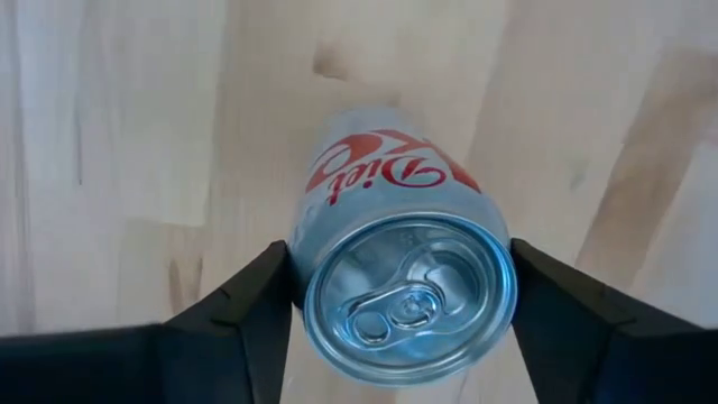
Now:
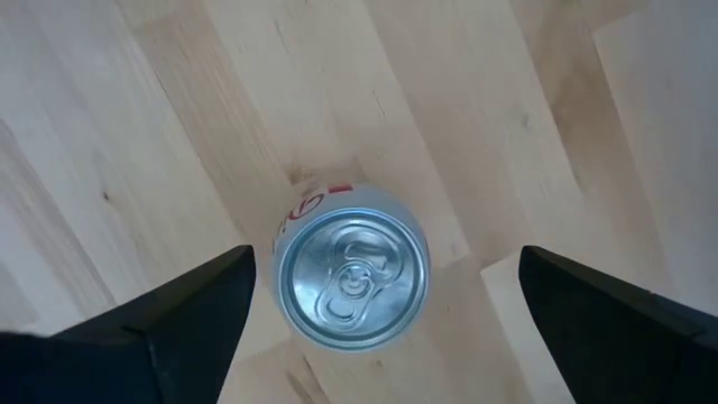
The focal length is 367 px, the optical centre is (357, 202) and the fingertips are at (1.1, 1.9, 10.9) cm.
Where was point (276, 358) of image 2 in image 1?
[170, 239]
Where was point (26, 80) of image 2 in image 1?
out of view
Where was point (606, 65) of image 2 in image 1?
[681, 185]
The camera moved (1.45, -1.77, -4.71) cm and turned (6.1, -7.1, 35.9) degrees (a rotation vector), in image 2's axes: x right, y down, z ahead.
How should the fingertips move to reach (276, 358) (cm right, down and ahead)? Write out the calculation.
Match in image 1: (170, 239)
Lens distortion: small
Without the rotation = (170, 239) rotated by (-6.1, 7.1, -35.9) degrees = (284, 362)
Parallax in x = 284 - 276 = 8 px, too small to triangulate
Depth ≈ 25.8 cm
Right of the camera = (x - centre x) · depth / focal length = (276 - 357) · 25.8 / 367 = -5.7 cm
Down from the camera = (y - centre y) · depth / focal length = (358 - 202) · 25.8 / 367 = 11.0 cm
Offset = (right, down, depth) - fingertips = (-5.7, 11.0, 25.8) - (1.1, 1.9, 10.9) = (-6.8, 9.1, 14.9) cm
If I closed now, would that point be between the fingertips? no
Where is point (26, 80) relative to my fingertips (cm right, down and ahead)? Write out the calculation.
Match in image 1: out of view, so can't triangulate
Depth ≈ 22.9 cm
Right of the camera ≈ -20.9 cm
Down from the camera ≈ -7.7 cm
Offset = (right, down, depth) - fingertips = (-20.9, -7.7, 22.9) - (1.1, 1.9, 10.9) = (-22.0, -9.6, 12.0) cm
If I closed now, would that point be between the fingertips? no
